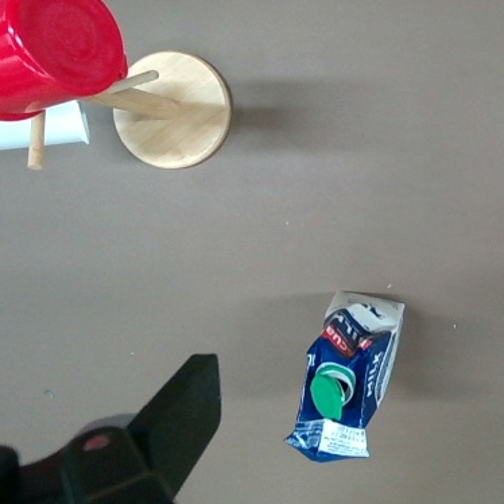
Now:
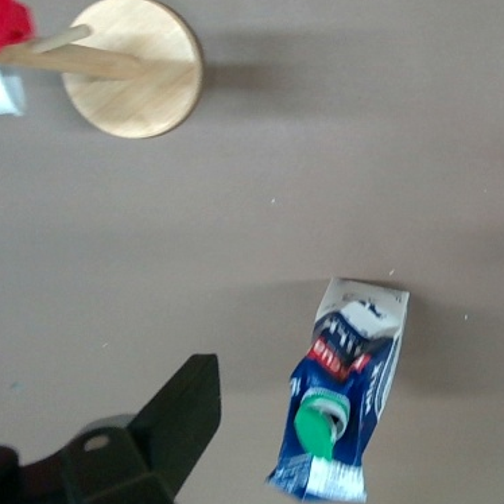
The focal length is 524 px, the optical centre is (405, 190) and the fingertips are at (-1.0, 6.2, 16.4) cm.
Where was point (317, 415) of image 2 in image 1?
[329, 380]
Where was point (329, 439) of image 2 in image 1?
[339, 399]
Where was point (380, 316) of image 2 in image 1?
[380, 316]
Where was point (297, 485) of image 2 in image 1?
[310, 445]
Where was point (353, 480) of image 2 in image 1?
[358, 440]
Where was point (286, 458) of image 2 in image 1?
[302, 422]
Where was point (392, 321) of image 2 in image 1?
[390, 321]
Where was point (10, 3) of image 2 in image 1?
[121, 52]
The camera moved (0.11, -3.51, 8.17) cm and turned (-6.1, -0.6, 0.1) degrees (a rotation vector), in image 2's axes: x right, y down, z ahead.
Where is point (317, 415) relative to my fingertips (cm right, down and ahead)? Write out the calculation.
Same point in image 1: (329, 380)
Lens distortion: small
Corrected for the turn = (329, 380) rotated by (6.1, 0.6, -0.1) degrees = (337, 319)
Parallax in y = 319 − 415 = -96 px
Pixels from centre = 319 − 190 = 129 px
Depth = (focal length × move down − pixels from centre × move ahead) ÷ parallax = (524 × (-3.51) − 129 × 8.17) ÷ (-96) = (-1839.24 − 1053.93) ÷ (-96) = -2893.17 ÷ (-96) = 30.1 cm
Right of the camera = (x − centre x) × depth ÷ focal length = (317 − 405) × 30.1 ÷ 524 = -5.1 cm
Down from the camera = (y − centre y) × depth ÷ focal length = (415 − 190) × 30.1 ÷ 524 = 12.9 cm
From the fingertips = (right, down, depth) − fingertips = (-5.1, 12.9, 30.1) − (-1.0, 6.2, 16.4) = (-4.1, 6.7, 13.7) cm
Would the fingertips close on that exact spot? no
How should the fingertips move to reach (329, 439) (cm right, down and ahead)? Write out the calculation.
Same point in image 1: (339, 399)
Lens distortion: small
Corrected for the turn = (339, 399) rotated by (6.1, 0.6, -0.1) degrees = (347, 337)
Parallax in y = 337 − 439 = -102 px
Pixels from centre = 337 − 190 = 147 px
Depth = (focal length × move down − pixels from centre × move ahead) ÷ parallax = (524 × (-3.51) − 147 × 8.17) ÷ (-102) = (-1839.24 − 1200.99) ÷ (-102) = -3040.23 ÷ (-102) = 29.8 cm
Right of the camera ≈ -4.4 cm
Down from the camera ≈ 14.3 cm
From the fingertips = (right, down, depth) − fingertips = (-4.4, 14.3, 29.8) − (-1.0, 6.2, 16.4) = (-3.4, 8.1, 13.4) cm
Would the fingertips close on that exact spot? no
